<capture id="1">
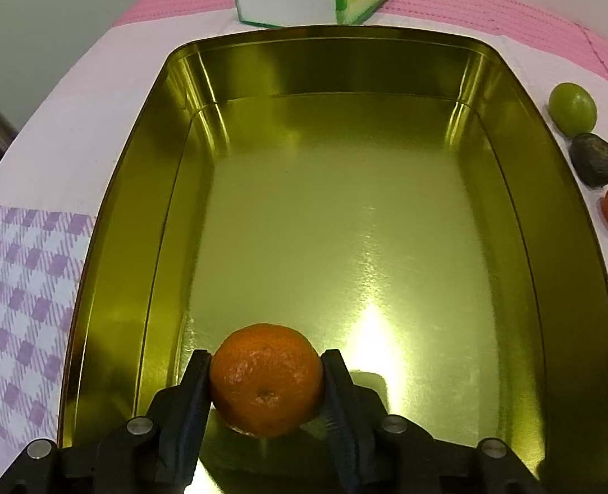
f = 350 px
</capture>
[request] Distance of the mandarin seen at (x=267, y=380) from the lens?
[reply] about 9.6 cm
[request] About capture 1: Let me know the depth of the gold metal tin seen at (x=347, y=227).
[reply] about 15.2 cm
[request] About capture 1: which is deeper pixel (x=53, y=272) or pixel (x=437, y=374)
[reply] pixel (x=53, y=272)
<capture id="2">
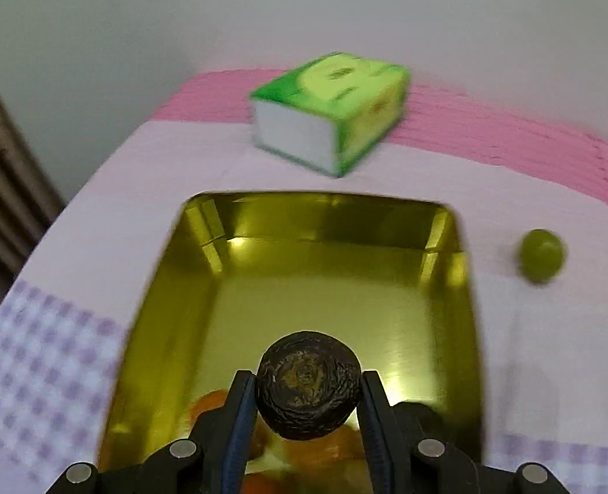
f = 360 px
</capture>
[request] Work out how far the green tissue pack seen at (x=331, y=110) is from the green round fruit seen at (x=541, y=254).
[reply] about 18.7 cm
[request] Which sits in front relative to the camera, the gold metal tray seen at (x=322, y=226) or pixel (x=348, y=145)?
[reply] the gold metal tray seen at (x=322, y=226)
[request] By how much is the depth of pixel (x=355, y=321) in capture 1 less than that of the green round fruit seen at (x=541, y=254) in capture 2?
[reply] 7.6 cm
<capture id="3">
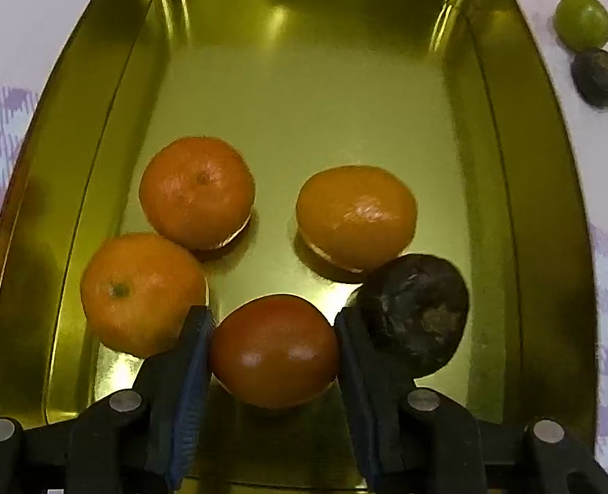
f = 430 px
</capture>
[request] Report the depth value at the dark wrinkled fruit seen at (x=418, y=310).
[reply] about 12.4 cm
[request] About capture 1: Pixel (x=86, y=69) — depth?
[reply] about 25.6 cm
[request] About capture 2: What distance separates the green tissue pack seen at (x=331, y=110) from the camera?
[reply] about 26.3 cm
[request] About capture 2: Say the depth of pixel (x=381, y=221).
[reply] about 23.0 cm
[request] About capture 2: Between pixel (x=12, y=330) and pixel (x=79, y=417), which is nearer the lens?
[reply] pixel (x=79, y=417)
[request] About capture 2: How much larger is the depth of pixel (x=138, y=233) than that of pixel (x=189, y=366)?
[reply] about 7.9 cm
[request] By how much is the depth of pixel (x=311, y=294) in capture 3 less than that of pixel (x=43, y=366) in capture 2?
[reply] 5.6 cm
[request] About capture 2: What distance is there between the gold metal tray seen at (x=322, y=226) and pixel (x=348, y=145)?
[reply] about 8.5 cm
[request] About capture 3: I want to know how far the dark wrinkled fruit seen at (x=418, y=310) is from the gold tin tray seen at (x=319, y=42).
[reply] about 13.5 cm
